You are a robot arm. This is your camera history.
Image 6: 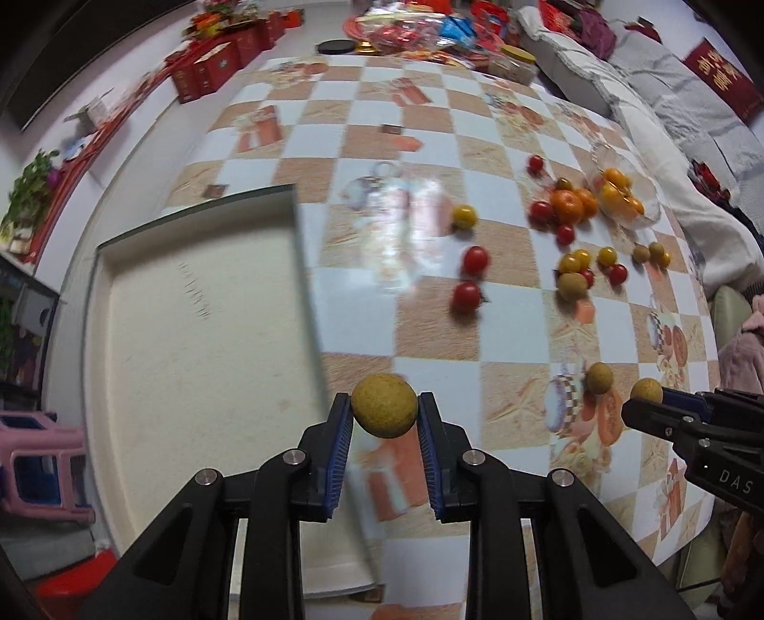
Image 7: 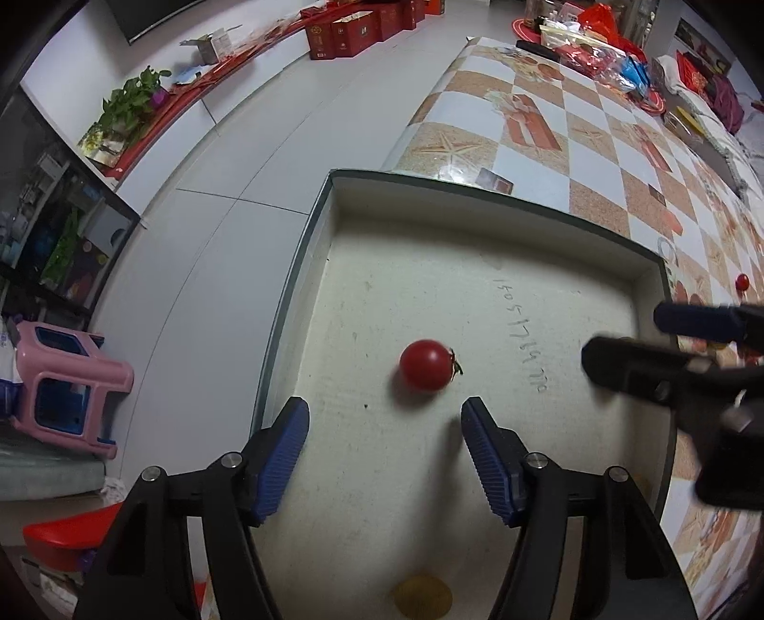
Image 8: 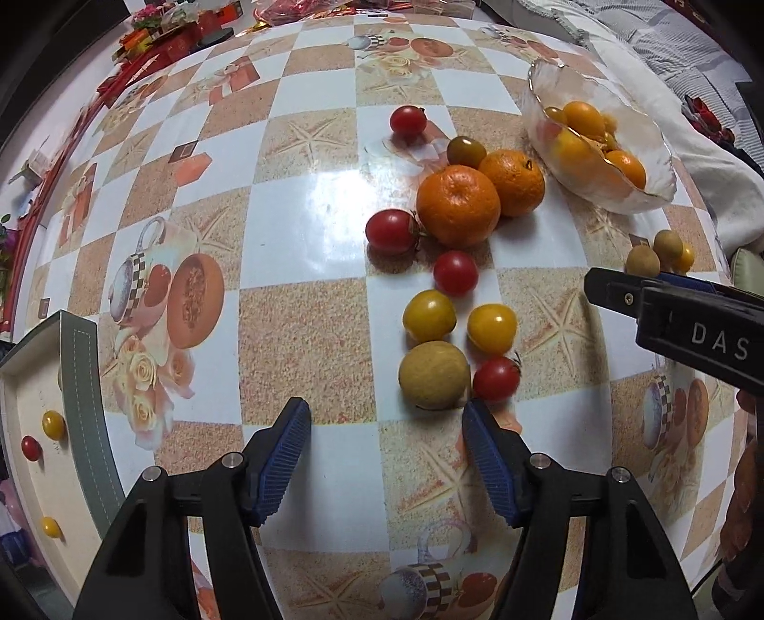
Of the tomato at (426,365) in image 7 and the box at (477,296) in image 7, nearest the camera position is the tomato.
